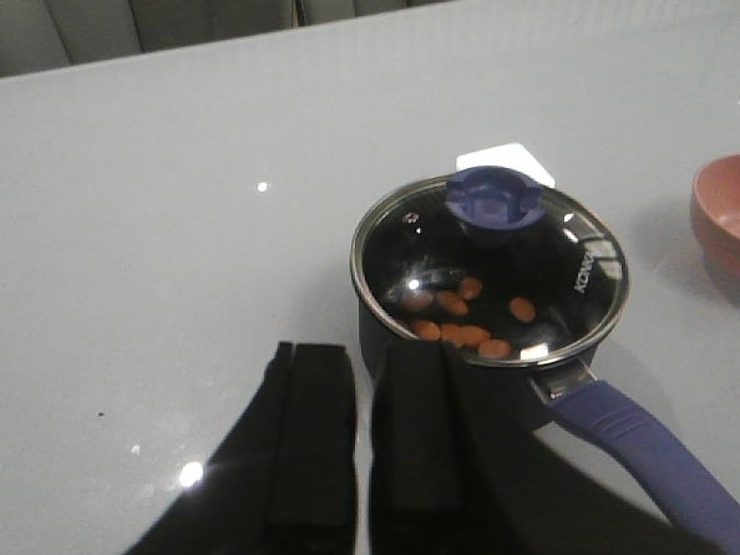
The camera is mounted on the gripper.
<question>The spot at pixel <721, 426> from the spot at pixel <531, 69>, distance, in inches? A rough figure will do.</question>
<answer>~20 inches</answer>
<question>How far into the scene is the spot at pixel <721, 426>, counting from the camera, in inches? A rough figure will do.</question>
<answer>Approximately 16 inches.</answer>
<question>Okay, how far behind the spot at pixel <639, 268> does the spot at pixel <531, 69> sit, in inches? A rough figure will do.</question>
<answer>by 10 inches</answer>
<question>What's the distance from my viewpoint to the spot at pixel <435, 335>, in inches? A rough figure will do.</question>
<answer>The depth is 17 inches.</answer>
<question>Need depth of the spot at pixel <247, 382> from the camera. (Unit: inches) A rough figure will do.</question>
<answer>About 17 inches.</answer>
<question>How far into the scene is the spot at pixel <270, 234>, counting from the camera, in inches? A rough figure will do.</question>
<answer>I'd say 21 inches.</answer>
